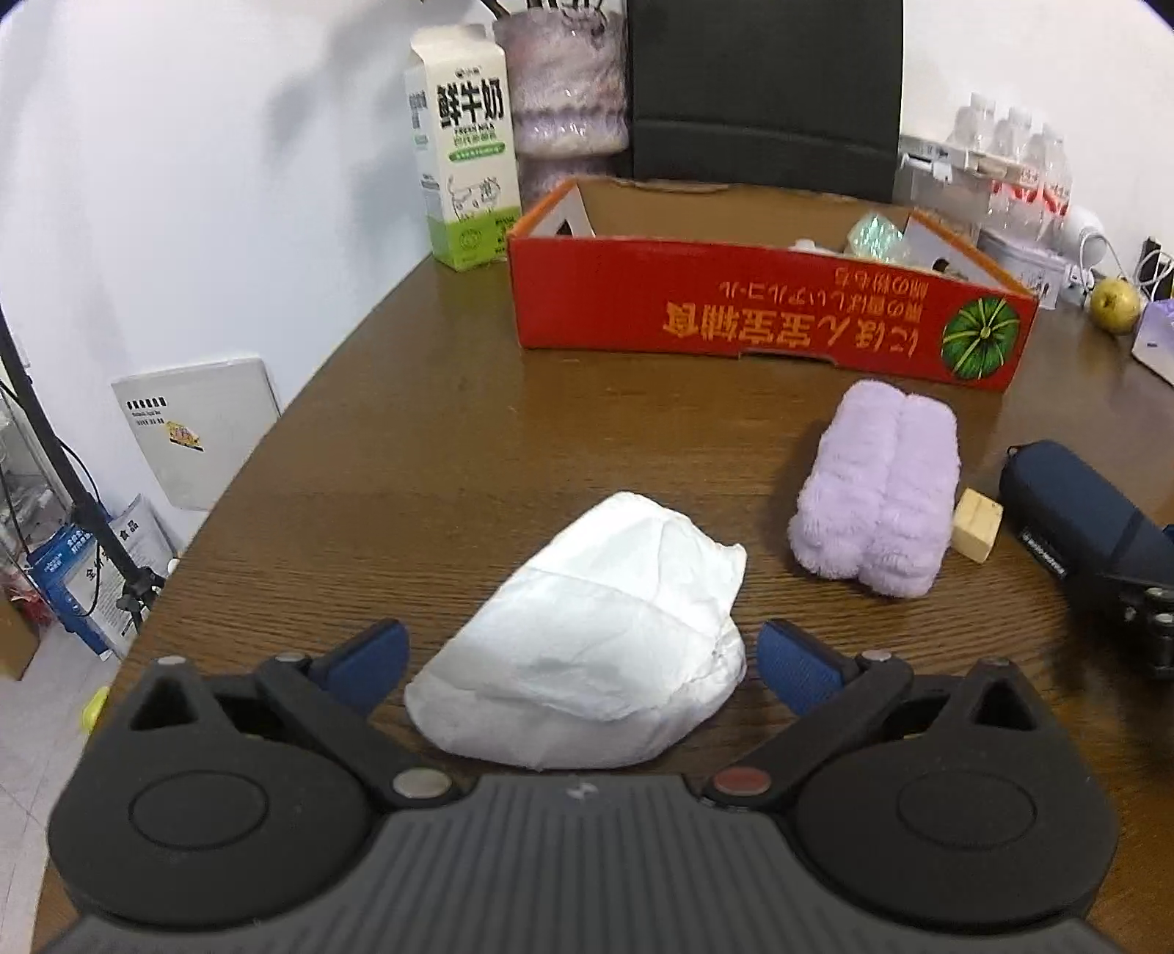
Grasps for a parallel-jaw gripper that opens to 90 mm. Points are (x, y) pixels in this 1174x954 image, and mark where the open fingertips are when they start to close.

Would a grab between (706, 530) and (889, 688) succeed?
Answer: No

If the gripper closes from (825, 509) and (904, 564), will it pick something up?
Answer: No

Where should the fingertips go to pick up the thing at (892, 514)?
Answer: [[786, 470], [960, 536]]

